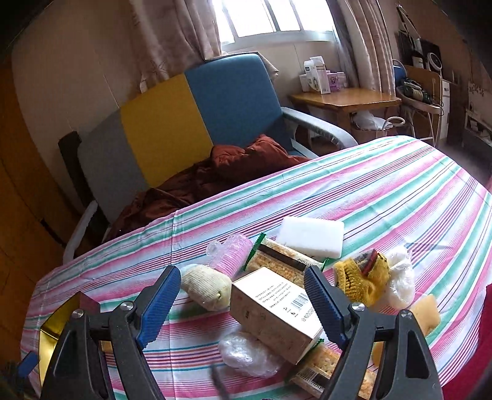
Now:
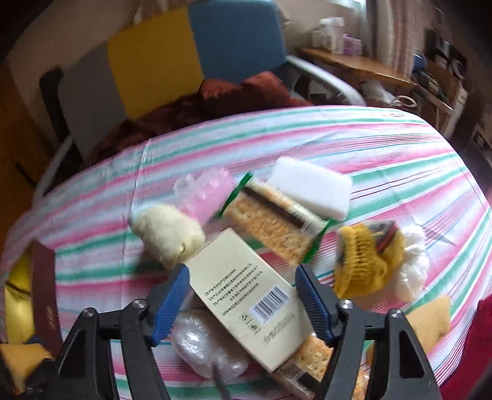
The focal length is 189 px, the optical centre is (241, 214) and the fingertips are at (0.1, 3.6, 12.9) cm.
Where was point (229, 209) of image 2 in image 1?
[250, 264]
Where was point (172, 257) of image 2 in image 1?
[212, 301]
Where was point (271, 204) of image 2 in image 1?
[281, 256]
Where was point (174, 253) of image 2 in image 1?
[213, 298]
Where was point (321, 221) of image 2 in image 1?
[319, 262]
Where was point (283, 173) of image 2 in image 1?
[288, 230]
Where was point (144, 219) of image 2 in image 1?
[187, 277]
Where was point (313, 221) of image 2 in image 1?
[313, 263]
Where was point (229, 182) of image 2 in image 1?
[248, 243]
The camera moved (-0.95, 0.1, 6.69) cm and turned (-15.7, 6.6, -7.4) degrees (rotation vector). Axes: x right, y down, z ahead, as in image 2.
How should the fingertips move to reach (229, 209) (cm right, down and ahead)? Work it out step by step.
Match in image 1: (250, 264)
Lens distortion: small
With the camera's turn undone = (250, 264) rotated by (15.7, -6.6, 7.4) degrees = (225, 211)
Parallax in x = 225 − 229 = -4 px, too small to triangulate
Estimated depth ≈ 19.1 cm
Right of the camera = (x − centre x) × depth ÷ focal length = (229 − 241) × 19.1 ÷ 189 = -1.2 cm
Down from the camera = (y − centre y) × depth ÷ focal length = (209 − 214) × 19.1 ÷ 189 = -0.5 cm
Offset = (right, down, depth) − fingertips = (-1.2, -0.5, 19.1) − (0.1, 3.6, 12.9) = (-1.3, -4.1, 6.2) cm
Would closing now pinch that exact spot? no
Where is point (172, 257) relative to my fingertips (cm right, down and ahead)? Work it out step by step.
Match in image 1: (212, 301)
Lens distortion: too large to triangulate
Estimated depth ≈ 14.3 cm
Right of the camera ≈ -5.6 cm
Down from the camera ≈ 3.4 cm
Offset = (right, down, depth) − fingertips = (-5.6, 3.4, 14.3) − (0.1, 3.6, 12.9) = (-5.7, -0.2, 1.4) cm
Would closing now pinch that exact spot? no
